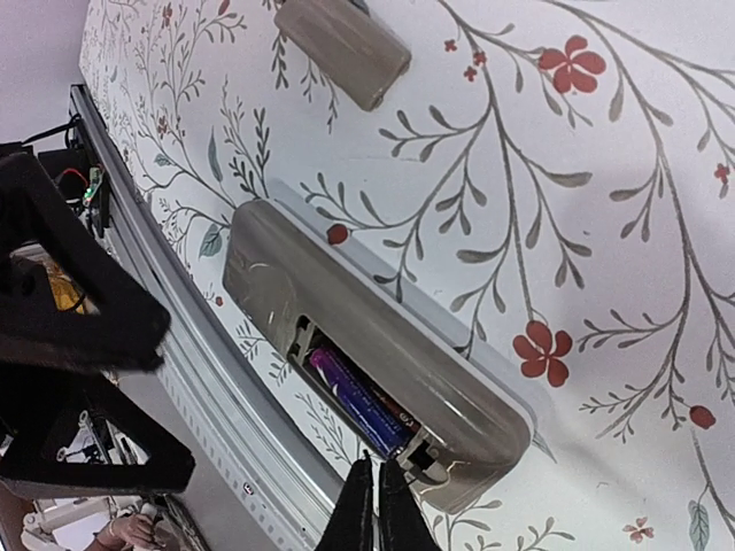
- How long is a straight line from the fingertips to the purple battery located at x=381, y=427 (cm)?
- 1.7 cm.
